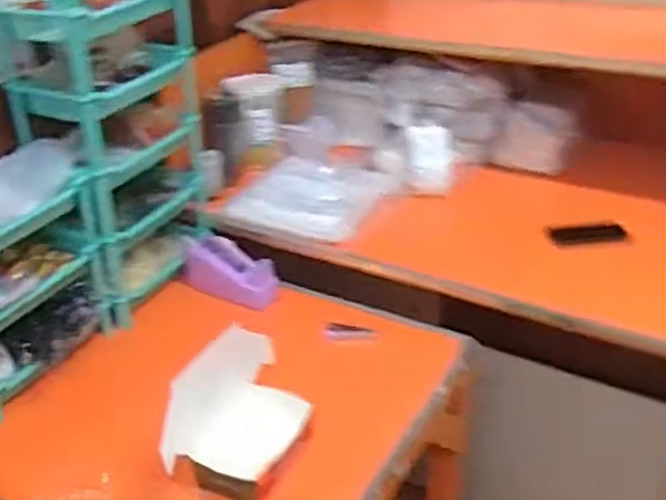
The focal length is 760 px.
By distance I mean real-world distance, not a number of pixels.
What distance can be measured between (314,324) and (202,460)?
44.1cm

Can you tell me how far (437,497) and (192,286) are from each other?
0.663 metres

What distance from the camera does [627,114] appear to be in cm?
172.9

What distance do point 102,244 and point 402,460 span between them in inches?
25.18

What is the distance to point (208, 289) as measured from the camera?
149.4 centimetres

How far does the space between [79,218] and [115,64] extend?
323 millimetres

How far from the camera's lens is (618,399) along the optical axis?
1824mm

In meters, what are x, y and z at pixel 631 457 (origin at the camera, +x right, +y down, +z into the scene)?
(0.671, 0.470, 1.855)

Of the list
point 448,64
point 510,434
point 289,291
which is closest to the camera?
point 289,291

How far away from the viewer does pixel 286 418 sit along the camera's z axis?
115.1 centimetres

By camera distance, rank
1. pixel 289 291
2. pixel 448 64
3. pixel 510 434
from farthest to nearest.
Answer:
1. pixel 510 434
2. pixel 448 64
3. pixel 289 291

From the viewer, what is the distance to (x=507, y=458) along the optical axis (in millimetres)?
2116

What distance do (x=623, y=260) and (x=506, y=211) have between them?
9.05 inches

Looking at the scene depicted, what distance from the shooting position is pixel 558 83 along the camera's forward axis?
1751 millimetres

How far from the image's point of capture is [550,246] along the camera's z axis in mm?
1561

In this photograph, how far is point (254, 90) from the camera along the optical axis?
69.43 inches

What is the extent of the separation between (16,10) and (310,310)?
75.5 centimetres

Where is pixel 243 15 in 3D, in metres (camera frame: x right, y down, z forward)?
(-0.215, -0.557, 1.784)

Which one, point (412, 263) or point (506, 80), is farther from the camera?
point (506, 80)

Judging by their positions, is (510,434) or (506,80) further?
(510,434)

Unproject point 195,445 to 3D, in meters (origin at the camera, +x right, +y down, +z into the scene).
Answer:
(-0.197, 0.276, 1.072)

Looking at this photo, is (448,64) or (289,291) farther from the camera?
(448,64)

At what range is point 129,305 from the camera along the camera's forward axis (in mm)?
1439
